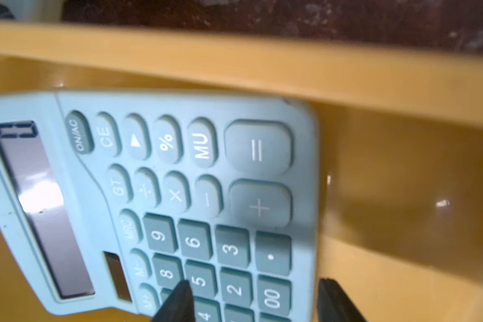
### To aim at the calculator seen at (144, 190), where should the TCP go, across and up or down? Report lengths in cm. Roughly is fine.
5 centimeters left, 2 centimeters up.

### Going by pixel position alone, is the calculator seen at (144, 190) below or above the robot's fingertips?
Above.

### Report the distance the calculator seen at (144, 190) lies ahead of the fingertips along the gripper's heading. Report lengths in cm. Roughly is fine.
3 centimeters.

